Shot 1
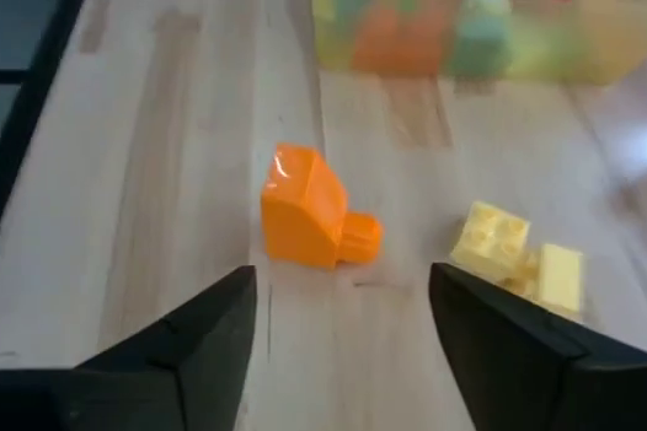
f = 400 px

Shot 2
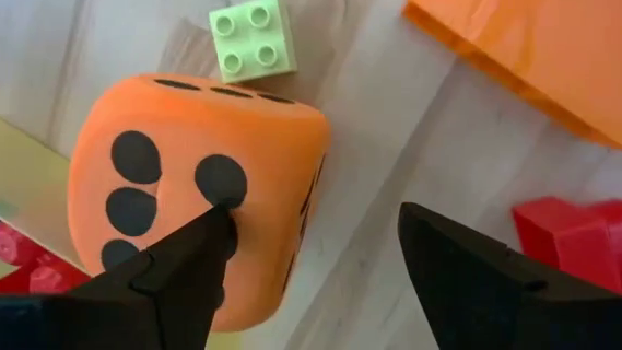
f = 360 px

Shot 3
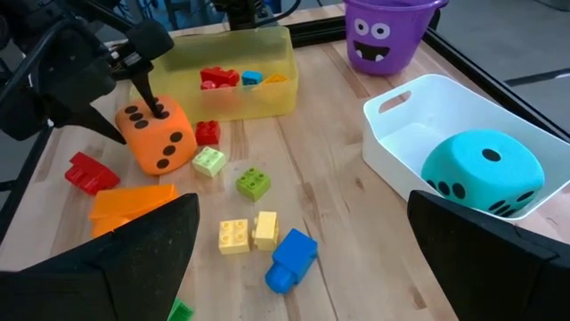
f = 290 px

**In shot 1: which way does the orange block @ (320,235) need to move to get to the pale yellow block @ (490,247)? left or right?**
right

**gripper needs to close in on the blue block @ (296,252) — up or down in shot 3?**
down

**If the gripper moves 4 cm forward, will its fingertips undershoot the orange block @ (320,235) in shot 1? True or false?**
true

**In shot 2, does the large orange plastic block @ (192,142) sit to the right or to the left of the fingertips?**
left

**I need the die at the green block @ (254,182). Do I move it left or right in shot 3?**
left

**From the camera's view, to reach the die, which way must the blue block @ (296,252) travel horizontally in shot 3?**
right

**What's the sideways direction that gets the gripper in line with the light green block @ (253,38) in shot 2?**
left

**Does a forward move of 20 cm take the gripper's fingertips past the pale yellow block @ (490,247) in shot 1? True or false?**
true

